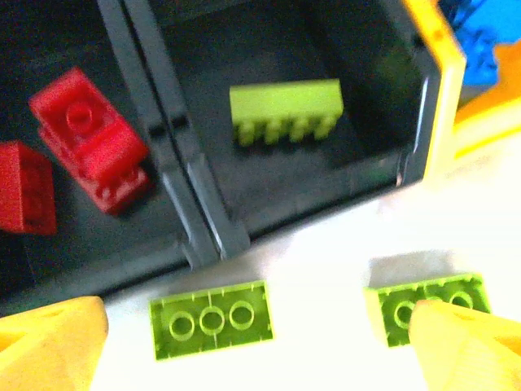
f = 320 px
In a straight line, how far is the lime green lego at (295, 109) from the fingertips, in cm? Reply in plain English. The distance separating the lime green lego at (295, 109) from the fingertips is 12.3 centimetres.
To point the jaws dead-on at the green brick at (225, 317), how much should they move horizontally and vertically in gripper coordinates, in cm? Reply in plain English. Aligning the claw with the green brick at (225, 317) in gripper coordinates takes 1.8 centimetres to the left and 6.2 centimetres down.
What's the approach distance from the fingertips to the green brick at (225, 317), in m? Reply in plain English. The axial distance from the jaws to the green brick at (225, 317) is 0.058 metres.
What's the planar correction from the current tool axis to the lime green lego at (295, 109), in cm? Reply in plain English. In the tool frame, pointing the fingers straight at the lime green lego at (295, 109) calls for a shift of 2.1 centimetres to the right and 3.8 centimetres up.
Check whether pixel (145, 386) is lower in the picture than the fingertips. Yes.
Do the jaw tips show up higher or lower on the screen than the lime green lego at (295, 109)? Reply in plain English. In the camera image, the jaw tips appear lower than the lime green lego at (295, 109).
